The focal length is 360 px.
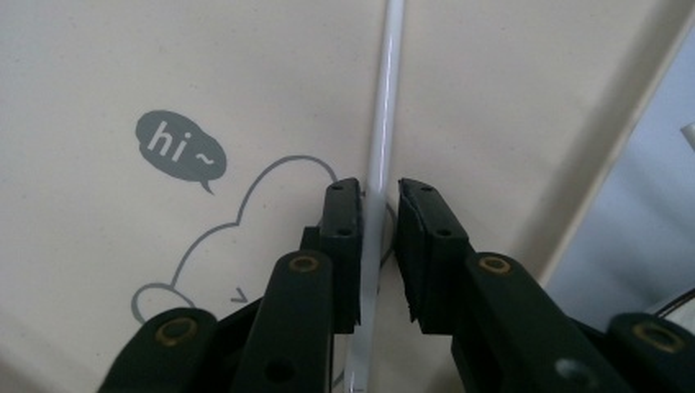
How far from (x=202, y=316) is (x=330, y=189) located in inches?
1.74

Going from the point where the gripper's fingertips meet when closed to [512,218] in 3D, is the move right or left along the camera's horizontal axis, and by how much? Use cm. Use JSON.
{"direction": "right", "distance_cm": 4.4}

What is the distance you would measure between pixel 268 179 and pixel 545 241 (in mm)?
89

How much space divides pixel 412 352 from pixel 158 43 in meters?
0.13

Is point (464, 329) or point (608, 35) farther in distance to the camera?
point (608, 35)

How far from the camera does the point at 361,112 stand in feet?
0.38

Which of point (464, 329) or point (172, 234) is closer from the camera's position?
point (464, 329)

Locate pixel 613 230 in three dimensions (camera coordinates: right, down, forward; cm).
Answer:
(8.9, 1.1, 11.8)

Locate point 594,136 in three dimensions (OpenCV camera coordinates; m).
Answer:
(0.082, -0.020, 0.118)

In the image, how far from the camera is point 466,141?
0.384ft

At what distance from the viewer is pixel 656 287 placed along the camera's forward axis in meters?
0.12

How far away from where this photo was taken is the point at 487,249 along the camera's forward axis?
0.11 m

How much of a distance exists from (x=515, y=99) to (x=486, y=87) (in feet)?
0.04

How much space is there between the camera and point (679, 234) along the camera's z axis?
11.9cm

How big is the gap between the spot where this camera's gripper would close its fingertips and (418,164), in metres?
0.02

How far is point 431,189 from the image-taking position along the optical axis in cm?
9.0

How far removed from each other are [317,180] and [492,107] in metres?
0.06

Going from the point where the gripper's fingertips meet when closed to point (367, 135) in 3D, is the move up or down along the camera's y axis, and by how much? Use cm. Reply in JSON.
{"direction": "up", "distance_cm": 2.6}

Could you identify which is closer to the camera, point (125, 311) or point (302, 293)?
point (302, 293)

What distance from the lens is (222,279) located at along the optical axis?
0.357 feet

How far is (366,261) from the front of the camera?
99 mm

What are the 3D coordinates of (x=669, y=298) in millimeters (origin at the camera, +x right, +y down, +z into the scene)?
(105, 34, 115)

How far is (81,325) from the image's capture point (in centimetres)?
10.6

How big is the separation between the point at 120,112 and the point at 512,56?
0.13 meters

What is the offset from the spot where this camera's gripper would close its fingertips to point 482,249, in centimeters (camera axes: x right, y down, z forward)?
(3.4, 1.0, 0.0)
